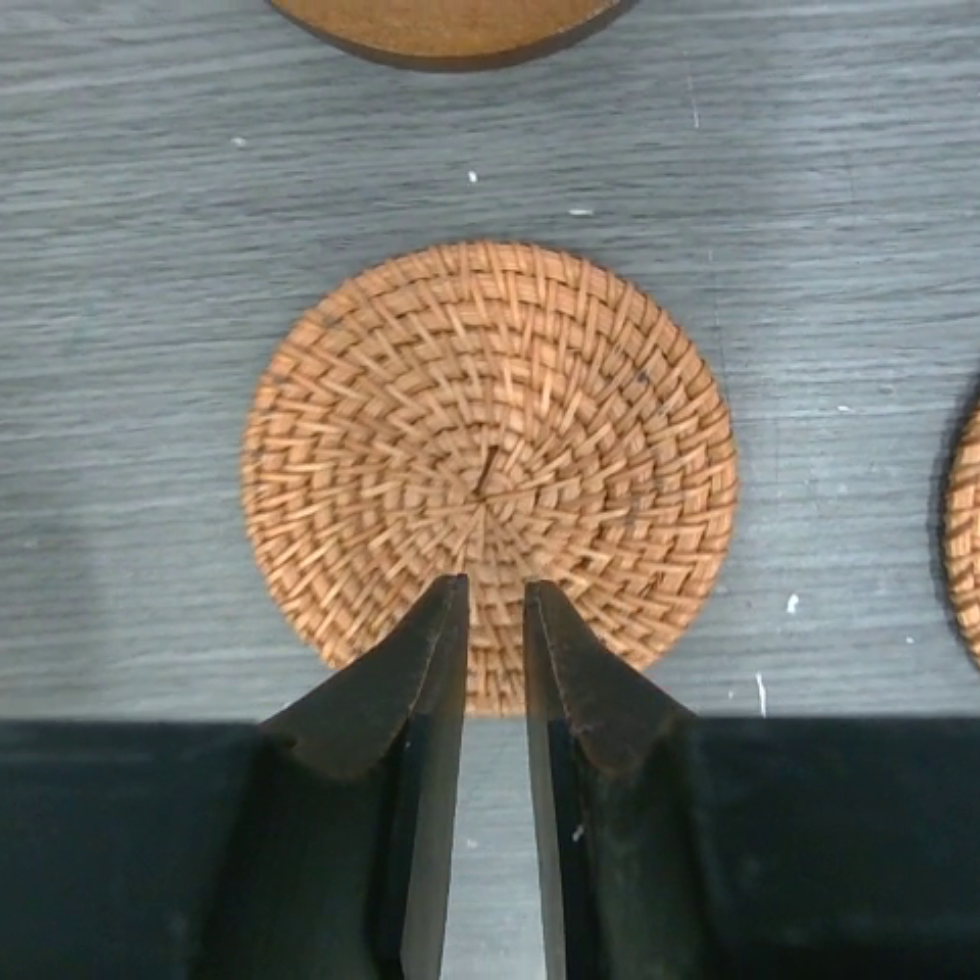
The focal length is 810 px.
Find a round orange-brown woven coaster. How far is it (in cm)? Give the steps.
Pixel: (486, 409)
Edges: (255, 396), (725, 550)
Span in the image = sqrt((725 - 255)^2 + (550 - 396)^2) = 495 px
True span ≈ 9.8 cm
Depth = focal length * true span / span in the image = 810 * 9.8 / 495 = 16.0 cm
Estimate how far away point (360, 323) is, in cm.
15.4
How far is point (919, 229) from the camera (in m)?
0.150
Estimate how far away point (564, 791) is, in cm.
6.1
